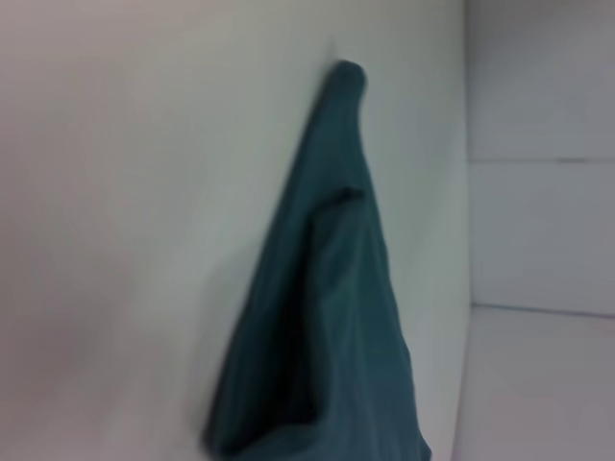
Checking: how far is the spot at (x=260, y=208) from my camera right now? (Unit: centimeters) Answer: The spot at (x=260, y=208) sits about 25.5 cm away.
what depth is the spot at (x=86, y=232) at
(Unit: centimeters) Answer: It's 15.2 cm away.
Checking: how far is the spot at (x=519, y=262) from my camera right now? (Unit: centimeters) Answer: Depth: 119.9 cm.
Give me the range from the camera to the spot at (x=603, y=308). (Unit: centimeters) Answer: The depth is 120.9 cm.
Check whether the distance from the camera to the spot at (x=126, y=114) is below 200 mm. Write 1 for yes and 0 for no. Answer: 1
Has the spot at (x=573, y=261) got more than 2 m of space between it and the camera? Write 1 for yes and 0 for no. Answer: 0
